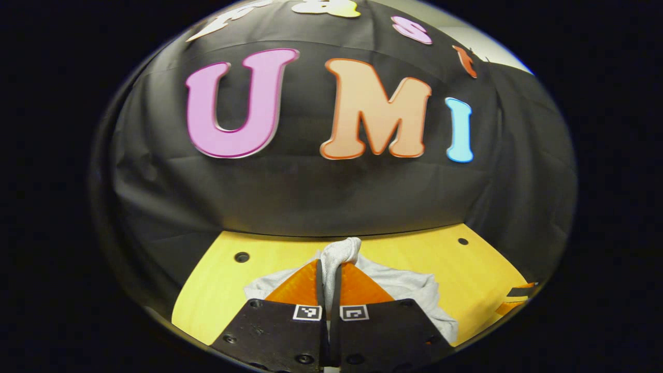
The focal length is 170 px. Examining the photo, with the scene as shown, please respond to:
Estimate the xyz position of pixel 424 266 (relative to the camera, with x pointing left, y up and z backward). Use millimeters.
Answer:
(-284, -267, -389)

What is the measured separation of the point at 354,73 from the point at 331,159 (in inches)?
10.02

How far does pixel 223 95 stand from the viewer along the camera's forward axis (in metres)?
0.278

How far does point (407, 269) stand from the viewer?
0.387 metres

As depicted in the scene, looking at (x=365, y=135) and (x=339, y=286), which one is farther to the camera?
(x=365, y=135)

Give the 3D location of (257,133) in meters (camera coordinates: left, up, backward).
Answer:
(0.168, 0.143, -0.337)

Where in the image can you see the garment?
[409,287]

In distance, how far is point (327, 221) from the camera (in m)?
0.499

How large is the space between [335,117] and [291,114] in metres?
0.100

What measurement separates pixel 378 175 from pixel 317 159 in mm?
176

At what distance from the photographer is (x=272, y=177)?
40.7cm

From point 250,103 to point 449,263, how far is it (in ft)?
2.483

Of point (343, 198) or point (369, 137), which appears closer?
point (369, 137)

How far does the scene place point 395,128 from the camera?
376 millimetres

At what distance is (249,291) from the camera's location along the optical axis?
27.0cm

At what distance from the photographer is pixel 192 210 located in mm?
405

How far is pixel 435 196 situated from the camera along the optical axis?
48.4 cm

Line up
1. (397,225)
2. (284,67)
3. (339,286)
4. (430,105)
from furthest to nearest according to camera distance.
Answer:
(397,225)
(430,105)
(284,67)
(339,286)
